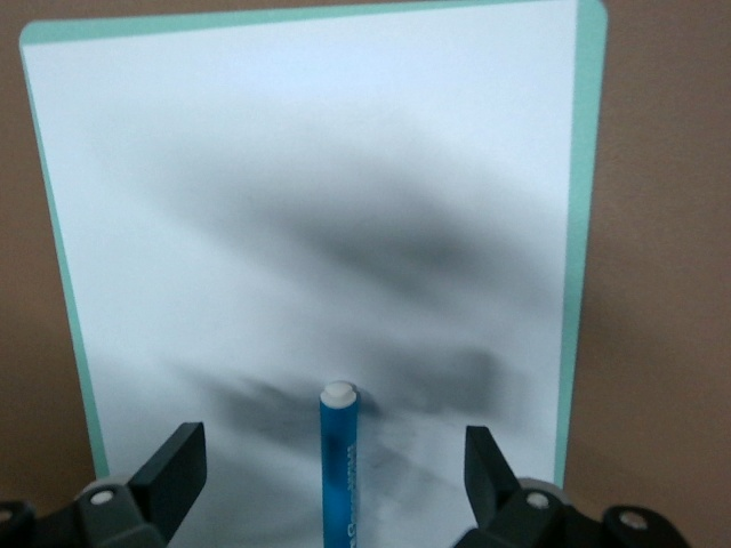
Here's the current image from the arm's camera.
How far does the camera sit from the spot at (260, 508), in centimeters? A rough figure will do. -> I'd say 21 cm.
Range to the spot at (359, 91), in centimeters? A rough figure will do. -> It's 17 cm away.
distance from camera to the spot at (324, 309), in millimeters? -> That's 187 mm.
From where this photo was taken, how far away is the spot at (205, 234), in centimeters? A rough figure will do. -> The spot at (205, 234) sits about 18 cm away.
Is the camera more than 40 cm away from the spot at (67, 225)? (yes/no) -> No.
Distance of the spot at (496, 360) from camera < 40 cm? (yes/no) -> Yes.
